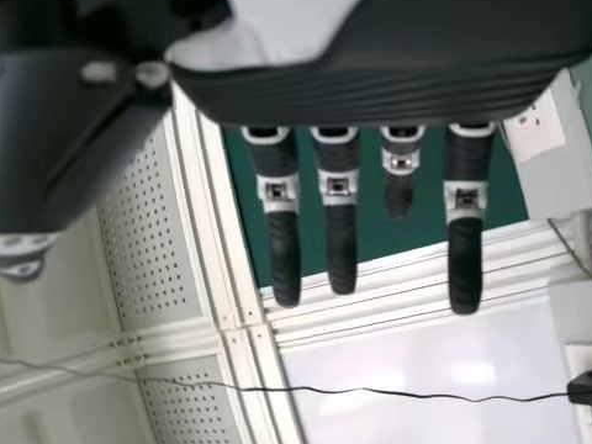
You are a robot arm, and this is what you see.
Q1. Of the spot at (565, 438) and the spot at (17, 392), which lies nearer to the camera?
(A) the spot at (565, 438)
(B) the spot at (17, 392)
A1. (A) the spot at (565, 438)

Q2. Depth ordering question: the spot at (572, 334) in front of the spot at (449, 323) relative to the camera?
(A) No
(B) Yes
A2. (B) Yes

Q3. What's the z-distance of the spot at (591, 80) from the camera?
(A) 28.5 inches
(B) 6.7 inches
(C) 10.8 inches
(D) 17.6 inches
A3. (D) 17.6 inches

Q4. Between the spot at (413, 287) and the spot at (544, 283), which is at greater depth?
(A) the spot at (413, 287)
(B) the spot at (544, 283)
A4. (A) the spot at (413, 287)

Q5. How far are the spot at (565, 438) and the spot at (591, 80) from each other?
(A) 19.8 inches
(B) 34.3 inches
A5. (A) 19.8 inches

